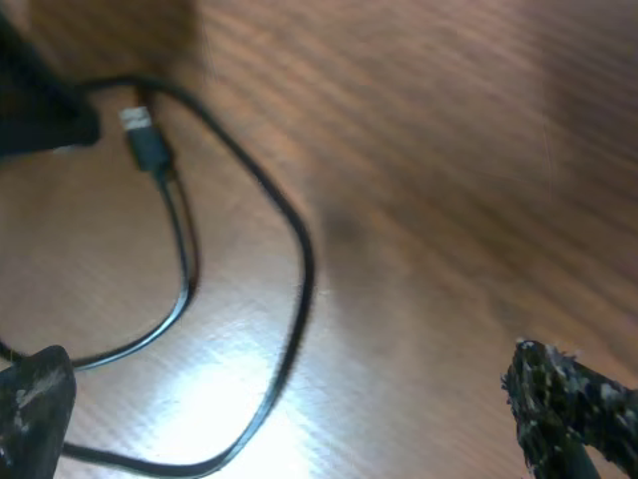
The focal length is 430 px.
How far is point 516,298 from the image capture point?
0.620 ft

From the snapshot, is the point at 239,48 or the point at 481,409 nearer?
the point at 481,409

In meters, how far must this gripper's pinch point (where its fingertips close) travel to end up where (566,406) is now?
0.054

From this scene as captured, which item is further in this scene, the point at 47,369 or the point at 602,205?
the point at 602,205

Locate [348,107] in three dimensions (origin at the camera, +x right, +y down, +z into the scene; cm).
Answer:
(1.4, -6.2, 20.3)

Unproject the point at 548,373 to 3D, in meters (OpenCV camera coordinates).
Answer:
(0.043, 0.025, 0.085)

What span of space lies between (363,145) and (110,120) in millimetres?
131

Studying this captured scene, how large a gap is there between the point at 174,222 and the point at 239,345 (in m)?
0.068

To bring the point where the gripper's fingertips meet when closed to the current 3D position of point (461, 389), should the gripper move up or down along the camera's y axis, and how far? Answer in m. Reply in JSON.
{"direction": "down", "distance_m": 0.029}

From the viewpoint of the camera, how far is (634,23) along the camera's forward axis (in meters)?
0.192

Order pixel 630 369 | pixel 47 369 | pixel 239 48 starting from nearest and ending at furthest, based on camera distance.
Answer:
pixel 47 369 → pixel 630 369 → pixel 239 48

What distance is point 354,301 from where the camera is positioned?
0.196 m

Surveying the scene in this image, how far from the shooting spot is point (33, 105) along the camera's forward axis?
14.9cm

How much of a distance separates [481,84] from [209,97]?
5.01 inches

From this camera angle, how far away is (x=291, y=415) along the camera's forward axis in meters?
0.196

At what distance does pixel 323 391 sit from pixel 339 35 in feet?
0.545

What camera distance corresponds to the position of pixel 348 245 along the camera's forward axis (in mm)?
198

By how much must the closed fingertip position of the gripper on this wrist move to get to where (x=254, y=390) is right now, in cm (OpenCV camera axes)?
(-2.2, 3.6, 10.4)

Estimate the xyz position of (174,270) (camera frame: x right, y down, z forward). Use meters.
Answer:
(-0.071, 0.015, 0.207)

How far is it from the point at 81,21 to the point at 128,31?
2.9 centimetres

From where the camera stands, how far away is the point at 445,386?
0.190 m

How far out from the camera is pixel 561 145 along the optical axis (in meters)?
0.192

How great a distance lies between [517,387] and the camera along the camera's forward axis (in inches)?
3.76

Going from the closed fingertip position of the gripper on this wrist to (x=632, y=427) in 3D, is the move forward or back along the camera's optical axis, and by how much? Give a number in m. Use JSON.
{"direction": "back", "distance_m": 0.028}

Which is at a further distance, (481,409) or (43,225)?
(43,225)

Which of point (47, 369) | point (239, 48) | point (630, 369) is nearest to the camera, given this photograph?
point (47, 369)
